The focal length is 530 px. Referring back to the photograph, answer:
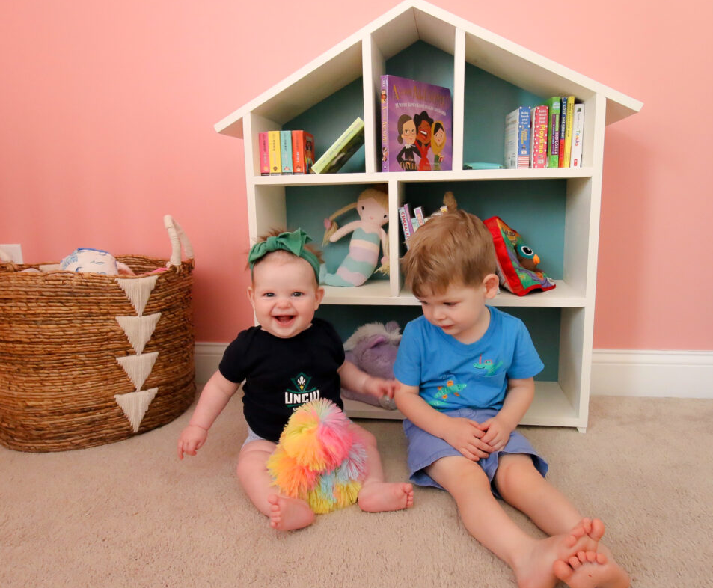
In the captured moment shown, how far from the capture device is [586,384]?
125cm

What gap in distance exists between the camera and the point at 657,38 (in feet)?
4.40

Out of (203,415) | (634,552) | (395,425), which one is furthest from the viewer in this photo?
(395,425)

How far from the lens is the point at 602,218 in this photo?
143 centimetres

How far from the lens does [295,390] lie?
41.8 inches

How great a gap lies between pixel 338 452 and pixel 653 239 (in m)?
1.05

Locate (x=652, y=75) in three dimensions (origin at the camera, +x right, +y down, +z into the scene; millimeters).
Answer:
(753, -556, 1359)

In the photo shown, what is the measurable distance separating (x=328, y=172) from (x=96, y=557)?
0.95m

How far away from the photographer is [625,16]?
1341 millimetres

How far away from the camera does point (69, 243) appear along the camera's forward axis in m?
1.67

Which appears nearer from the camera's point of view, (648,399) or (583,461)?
(583,461)

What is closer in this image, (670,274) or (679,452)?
(679,452)

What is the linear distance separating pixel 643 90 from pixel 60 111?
1.66 m

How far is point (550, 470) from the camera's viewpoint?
1083mm

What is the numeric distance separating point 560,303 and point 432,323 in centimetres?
37

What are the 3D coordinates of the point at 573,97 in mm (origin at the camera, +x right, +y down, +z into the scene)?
(502, -455, 1230)

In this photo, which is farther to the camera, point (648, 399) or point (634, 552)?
point (648, 399)

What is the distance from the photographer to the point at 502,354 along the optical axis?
3.45ft

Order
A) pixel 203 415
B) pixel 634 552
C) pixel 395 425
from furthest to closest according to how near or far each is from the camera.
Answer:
pixel 395 425, pixel 203 415, pixel 634 552

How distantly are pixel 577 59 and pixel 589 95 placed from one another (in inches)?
9.5

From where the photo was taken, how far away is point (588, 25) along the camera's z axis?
53.4 inches

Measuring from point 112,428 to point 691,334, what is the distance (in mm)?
1522

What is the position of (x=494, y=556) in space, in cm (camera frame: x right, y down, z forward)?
(21, 41, 82)
